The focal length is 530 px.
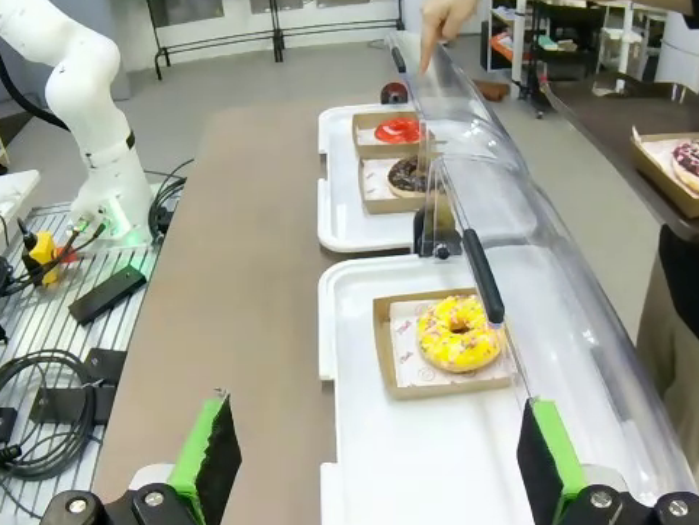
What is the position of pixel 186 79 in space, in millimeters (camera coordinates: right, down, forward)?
(-1345, -1511, 4007)

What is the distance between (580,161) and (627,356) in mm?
2329

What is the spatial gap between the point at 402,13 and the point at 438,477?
434.2cm

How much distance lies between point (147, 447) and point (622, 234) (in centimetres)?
210.0

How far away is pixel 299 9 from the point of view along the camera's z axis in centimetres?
414.5

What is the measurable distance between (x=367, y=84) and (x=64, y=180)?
2.13 metres

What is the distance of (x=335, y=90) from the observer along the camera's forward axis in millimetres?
3476

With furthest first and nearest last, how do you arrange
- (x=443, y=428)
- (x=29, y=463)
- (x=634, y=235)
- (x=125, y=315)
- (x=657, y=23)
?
1. (x=657, y=23)
2. (x=634, y=235)
3. (x=125, y=315)
4. (x=29, y=463)
5. (x=443, y=428)

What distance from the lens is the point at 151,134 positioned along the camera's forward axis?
10.571ft

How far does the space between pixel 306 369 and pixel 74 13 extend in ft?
12.96

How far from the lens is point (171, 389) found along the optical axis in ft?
1.83

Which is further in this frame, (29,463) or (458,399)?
(29,463)

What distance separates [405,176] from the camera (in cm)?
80.1

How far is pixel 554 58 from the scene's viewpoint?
2980mm

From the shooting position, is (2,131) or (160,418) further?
(2,131)

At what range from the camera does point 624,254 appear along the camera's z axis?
1.94m

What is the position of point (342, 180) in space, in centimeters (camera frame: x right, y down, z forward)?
(-1.1, -13.2, 84.0)

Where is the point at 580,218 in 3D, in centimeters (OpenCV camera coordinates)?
(101.5, -19.4, 214.7)

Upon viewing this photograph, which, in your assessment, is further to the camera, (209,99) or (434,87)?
(209,99)

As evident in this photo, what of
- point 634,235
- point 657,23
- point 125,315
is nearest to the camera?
point 125,315

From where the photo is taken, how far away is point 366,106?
3.366 feet

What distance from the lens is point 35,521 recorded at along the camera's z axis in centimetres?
55.7

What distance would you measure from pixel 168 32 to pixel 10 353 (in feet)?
13.31
